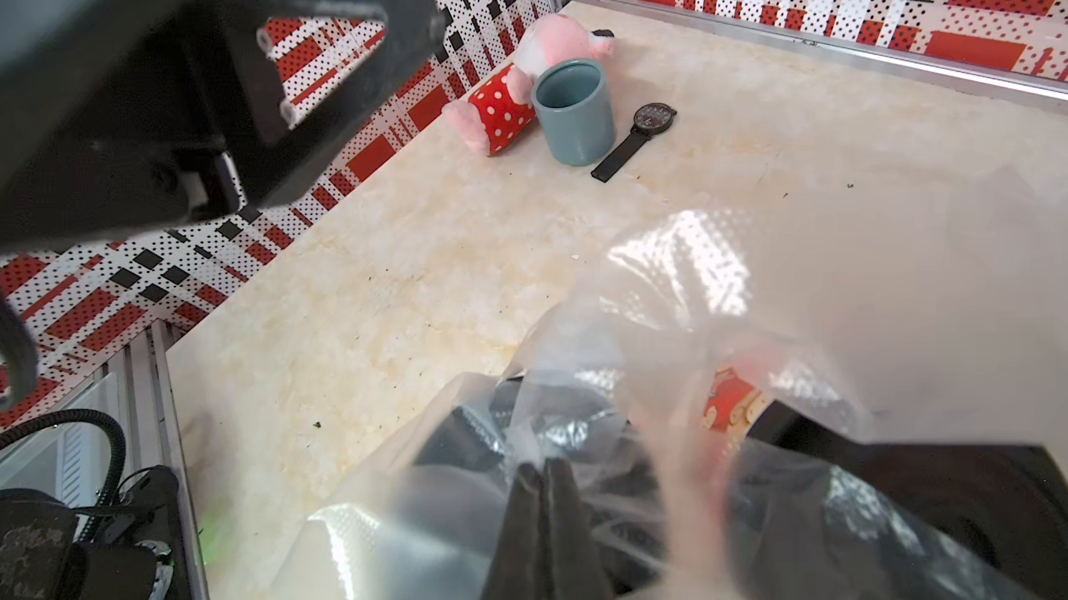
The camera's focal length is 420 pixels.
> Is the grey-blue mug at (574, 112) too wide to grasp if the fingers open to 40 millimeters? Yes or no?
yes
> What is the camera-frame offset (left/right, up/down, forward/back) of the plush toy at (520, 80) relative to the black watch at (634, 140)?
left 121 millimeters, then up 57 millimeters, then back 7 millimeters
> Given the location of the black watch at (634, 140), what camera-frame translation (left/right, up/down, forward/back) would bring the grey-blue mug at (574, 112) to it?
right 68 millimeters, then down 12 millimeters, then forward 51 millimeters
